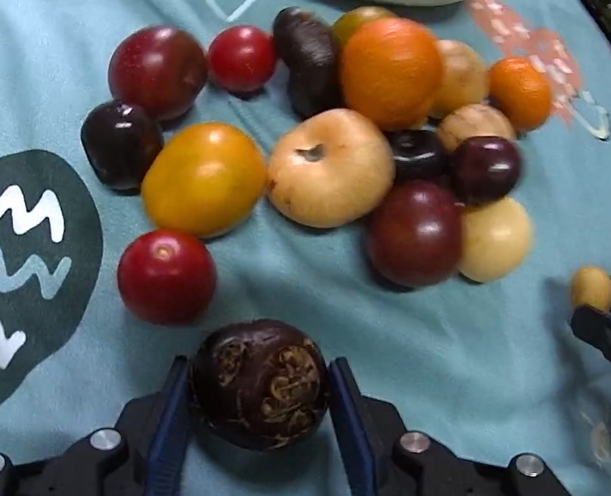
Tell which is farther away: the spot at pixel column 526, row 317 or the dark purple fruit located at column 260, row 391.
spot at pixel column 526, row 317
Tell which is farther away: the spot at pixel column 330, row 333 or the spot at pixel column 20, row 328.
spot at pixel column 330, row 333
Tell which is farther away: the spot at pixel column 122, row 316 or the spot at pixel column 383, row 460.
spot at pixel column 122, row 316
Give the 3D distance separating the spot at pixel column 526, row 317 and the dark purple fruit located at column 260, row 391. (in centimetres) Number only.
14.7
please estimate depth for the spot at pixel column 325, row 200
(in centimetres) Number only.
13.1
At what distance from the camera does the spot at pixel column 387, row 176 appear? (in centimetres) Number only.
13.6
